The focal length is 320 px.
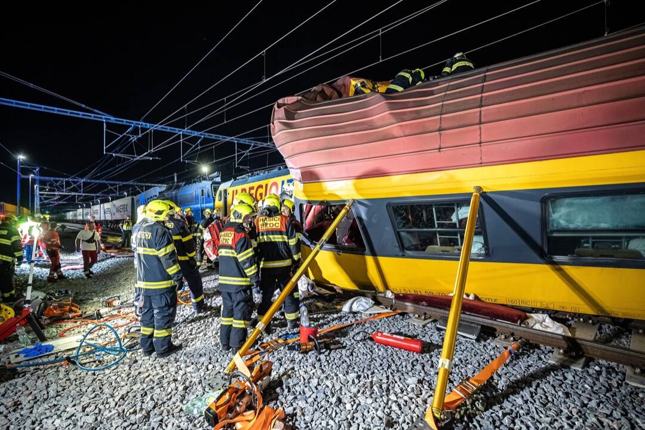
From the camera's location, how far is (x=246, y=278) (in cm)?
379

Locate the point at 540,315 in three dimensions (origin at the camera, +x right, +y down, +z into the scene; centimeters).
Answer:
(259, 120, 376)

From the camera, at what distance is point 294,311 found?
4.37 m

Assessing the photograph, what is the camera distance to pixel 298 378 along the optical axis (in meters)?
3.07

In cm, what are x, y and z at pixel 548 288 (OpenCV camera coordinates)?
(213, 70, 298)

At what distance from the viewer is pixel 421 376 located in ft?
9.73

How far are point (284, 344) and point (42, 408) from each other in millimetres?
2212

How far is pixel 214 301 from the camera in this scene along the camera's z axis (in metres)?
5.92

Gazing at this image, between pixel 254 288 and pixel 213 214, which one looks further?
pixel 213 214

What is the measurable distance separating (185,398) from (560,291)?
3560 millimetres

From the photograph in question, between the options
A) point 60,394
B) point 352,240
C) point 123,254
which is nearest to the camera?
point 60,394

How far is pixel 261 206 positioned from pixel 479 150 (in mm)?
3027

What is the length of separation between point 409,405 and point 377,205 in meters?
2.02

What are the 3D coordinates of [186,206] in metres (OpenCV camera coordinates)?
(-6.37, -0.38, 14.77)

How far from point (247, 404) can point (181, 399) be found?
69 centimetres

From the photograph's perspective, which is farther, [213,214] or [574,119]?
[213,214]

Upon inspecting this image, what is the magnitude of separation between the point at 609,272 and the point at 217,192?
39.1 ft

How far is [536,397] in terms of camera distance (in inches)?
103

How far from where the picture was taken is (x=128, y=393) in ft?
9.71

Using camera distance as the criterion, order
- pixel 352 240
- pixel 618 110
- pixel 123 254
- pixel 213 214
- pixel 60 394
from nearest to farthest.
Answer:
pixel 618 110 < pixel 60 394 < pixel 352 240 < pixel 213 214 < pixel 123 254

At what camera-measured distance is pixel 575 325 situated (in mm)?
3752

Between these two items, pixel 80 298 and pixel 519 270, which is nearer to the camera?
pixel 519 270

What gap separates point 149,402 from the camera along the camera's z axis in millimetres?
2775
